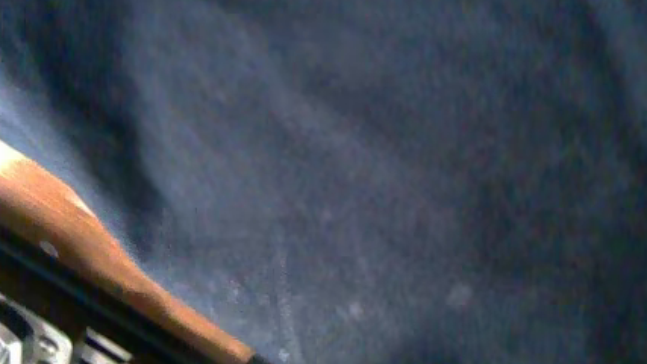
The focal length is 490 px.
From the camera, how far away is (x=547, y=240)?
13.9cm

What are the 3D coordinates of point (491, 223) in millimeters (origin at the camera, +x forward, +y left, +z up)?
(143, -50, -12)

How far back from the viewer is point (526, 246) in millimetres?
142

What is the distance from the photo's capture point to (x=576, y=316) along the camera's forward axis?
0.480 ft

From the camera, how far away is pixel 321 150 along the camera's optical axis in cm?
15.3

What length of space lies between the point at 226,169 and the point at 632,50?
122 millimetres

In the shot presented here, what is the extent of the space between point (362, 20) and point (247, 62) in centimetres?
3.9

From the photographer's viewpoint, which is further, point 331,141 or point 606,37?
point 331,141

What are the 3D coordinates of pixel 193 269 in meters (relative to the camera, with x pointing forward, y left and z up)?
(0.181, 0.047, -0.031)

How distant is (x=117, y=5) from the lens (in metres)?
0.16

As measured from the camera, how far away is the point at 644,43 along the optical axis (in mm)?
110

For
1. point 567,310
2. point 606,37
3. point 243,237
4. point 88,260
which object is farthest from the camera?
point 88,260

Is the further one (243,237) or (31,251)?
(31,251)

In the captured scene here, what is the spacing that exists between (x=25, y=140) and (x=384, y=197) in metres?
0.14

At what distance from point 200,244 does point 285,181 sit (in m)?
0.04

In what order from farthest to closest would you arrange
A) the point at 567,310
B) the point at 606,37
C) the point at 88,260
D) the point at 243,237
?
the point at 88,260
the point at 243,237
the point at 567,310
the point at 606,37

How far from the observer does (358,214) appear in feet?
0.51

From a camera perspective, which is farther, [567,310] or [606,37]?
[567,310]

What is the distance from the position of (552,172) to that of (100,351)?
207 millimetres

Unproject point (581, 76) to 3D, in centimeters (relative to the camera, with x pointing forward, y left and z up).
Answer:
(11.9, -6.5, 2.6)

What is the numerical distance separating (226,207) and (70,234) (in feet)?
0.33

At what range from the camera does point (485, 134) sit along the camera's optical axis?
0.437 feet

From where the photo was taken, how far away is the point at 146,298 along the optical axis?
0.23 m
